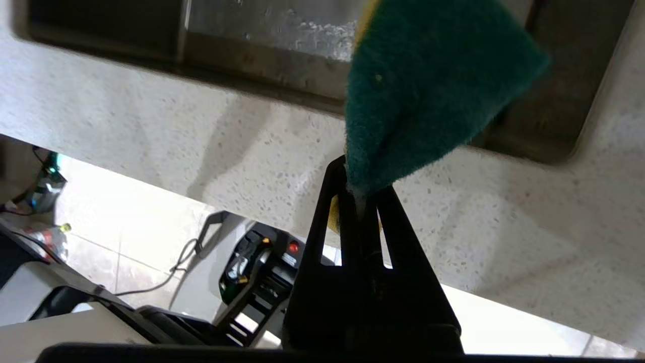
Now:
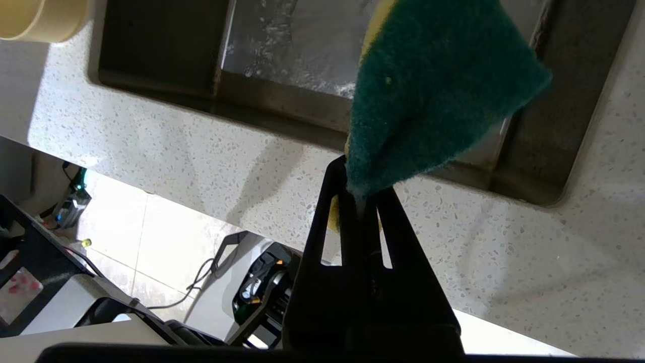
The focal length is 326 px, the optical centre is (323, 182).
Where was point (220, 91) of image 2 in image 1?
[185, 54]
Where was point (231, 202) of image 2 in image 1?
[190, 173]
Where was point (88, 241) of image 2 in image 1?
[67, 225]
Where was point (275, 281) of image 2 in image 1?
[262, 260]
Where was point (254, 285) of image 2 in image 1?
[241, 264]
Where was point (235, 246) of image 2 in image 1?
[218, 225]
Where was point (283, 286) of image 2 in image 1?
[270, 264]
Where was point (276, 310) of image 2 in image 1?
[265, 289]
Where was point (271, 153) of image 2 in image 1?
[234, 113]
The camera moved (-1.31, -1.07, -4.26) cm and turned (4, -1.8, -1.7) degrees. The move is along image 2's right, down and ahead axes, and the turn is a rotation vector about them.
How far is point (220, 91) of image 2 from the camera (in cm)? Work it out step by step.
Same point in image 1: (185, 54)
Lens distortion: small
Corrected for the turn = (185, 54) rotated by (-4, 1.8, 1.7) degrees = (203, 77)
Shift in x = 203 - 220 = -17 px
Pixels from centre = 203 - 323 = -120 px
Depth = (focal length · move right - pixels from centre · move ahead) / shift = (326 · (-1.31) - (-120) · (-4.26)) / (-17) = (-427.06 - 511.2) / (-17) = -938.26 / (-17) = 55.2 cm
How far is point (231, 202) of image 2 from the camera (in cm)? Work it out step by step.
Same point in image 1: (190, 173)
Lens distortion: small
Corrected for the turn = (190, 173) rotated by (-4, 1.8, 1.7) degrees = (202, 192)
Shift in x = 202 - 231 = -29 px
Pixels from centre = 202 - 323 = -121 px
Depth = (focal length · move right - pixels from centre · move ahead) / shift = (326 · (-1.31) - (-121) · (-4.26)) / (-29) = (-427.06 - 515.46) / (-29) = -942.52 / (-29) = 32.5 cm
